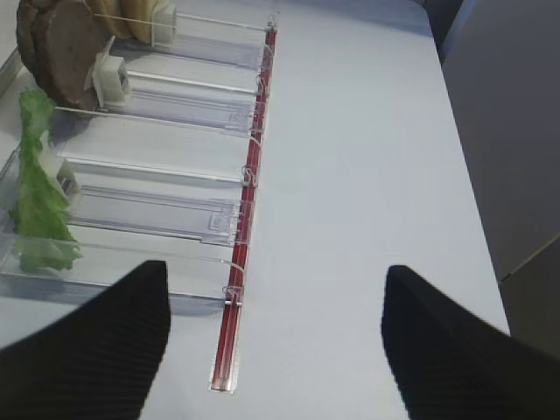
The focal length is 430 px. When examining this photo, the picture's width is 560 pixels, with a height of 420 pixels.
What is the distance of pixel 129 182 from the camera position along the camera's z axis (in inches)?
13.55

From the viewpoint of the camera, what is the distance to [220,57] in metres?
0.46

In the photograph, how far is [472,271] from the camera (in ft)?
1.11

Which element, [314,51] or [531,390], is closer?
[531,390]

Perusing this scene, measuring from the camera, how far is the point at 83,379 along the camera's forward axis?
0.231 ft

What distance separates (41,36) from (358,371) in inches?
12.35

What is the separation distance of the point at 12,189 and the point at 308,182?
231 mm

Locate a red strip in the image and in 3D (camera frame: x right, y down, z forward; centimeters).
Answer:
(249, 174), at (-2.8, -1.9, 36.6)

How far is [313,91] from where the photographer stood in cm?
44.3

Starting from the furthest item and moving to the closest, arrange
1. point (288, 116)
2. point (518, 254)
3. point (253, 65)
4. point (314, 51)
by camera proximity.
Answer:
point (518, 254), point (314, 51), point (253, 65), point (288, 116)

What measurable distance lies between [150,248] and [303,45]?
30.1 centimetres

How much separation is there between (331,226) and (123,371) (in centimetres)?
26.6

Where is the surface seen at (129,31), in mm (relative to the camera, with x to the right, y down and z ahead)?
(-148, -160, 417)

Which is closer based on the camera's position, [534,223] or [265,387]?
[265,387]

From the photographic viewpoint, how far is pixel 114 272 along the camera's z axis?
0.975 ft

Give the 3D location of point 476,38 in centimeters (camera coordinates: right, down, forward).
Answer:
(23.5, -19.1, 52.1)

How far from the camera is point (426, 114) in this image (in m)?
0.45

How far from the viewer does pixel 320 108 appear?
0.43m
